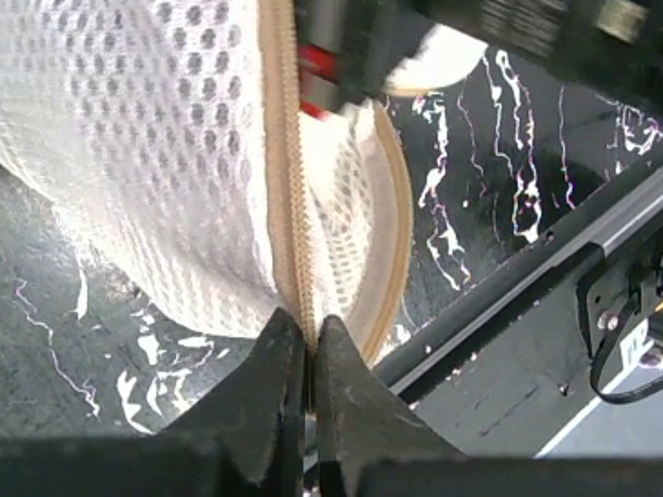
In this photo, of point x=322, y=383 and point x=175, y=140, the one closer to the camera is point x=322, y=383.
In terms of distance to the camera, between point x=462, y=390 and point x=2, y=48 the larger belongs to point x=462, y=390.
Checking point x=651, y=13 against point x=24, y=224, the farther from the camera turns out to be point x=24, y=224.
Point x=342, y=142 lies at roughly 17.8cm from the camera.
